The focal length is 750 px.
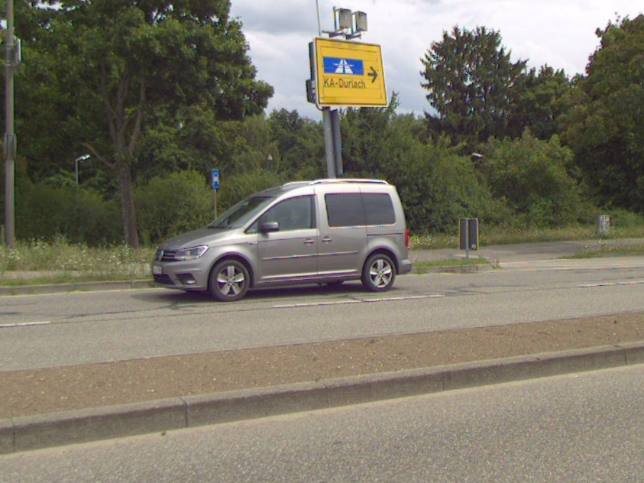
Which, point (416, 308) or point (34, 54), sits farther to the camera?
point (34, 54)

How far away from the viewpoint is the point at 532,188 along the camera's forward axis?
1421 inches

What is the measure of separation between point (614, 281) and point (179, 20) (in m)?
16.3

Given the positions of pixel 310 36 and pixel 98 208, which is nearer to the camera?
pixel 310 36

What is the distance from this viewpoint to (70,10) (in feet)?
86.2

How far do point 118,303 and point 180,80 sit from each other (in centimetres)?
1771

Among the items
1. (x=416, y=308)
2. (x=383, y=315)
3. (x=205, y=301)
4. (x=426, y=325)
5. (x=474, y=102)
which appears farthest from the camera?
(x=474, y=102)

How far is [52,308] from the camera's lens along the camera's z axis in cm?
979

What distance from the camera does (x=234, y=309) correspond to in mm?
9169

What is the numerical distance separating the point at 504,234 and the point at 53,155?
25.8 meters

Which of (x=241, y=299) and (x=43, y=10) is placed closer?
(x=241, y=299)

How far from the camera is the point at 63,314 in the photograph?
9.23 metres

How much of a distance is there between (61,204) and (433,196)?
64.3ft

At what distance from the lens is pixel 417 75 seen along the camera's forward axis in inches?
2559

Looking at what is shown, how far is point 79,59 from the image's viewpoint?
26.6 m

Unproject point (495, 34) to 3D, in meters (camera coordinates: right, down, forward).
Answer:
(15.39, -17.61, 65.50)

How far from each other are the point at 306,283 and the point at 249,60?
1779 cm

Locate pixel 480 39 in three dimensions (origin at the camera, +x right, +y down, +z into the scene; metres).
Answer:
(13.63, -16.74, 63.69)

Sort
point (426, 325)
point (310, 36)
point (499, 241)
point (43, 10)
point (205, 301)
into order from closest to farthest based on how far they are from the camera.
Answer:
1. point (426, 325)
2. point (205, 301)
3. point (310, 36)
4. point (43, 10)
5. point (499, 241)

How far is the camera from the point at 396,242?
1278 cm

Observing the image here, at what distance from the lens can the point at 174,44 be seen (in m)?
24.3

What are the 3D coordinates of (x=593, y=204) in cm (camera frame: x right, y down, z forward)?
(1357, -180, 3731)

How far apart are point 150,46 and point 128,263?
42.1 ft
